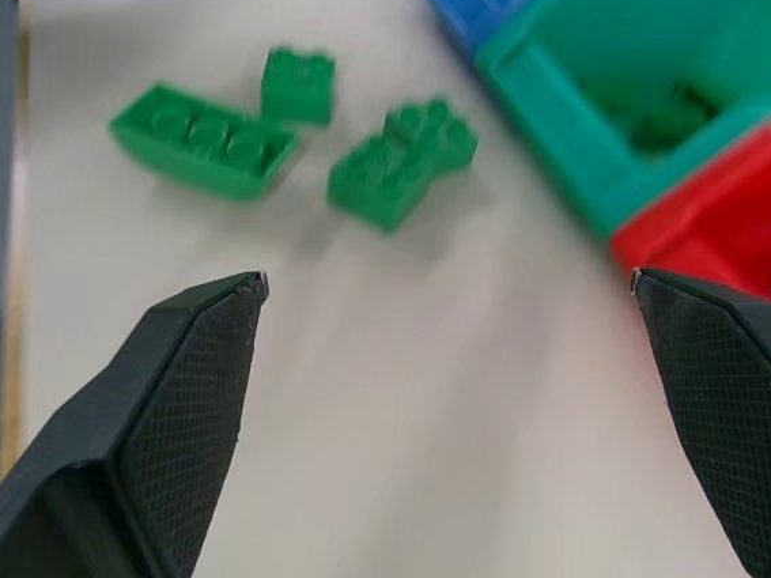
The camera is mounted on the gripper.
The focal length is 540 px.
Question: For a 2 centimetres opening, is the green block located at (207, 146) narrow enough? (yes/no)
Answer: No.

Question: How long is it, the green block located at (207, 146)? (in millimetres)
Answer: 61 millimetres.

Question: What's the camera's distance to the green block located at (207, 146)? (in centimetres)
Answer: 19.8 centimetres.

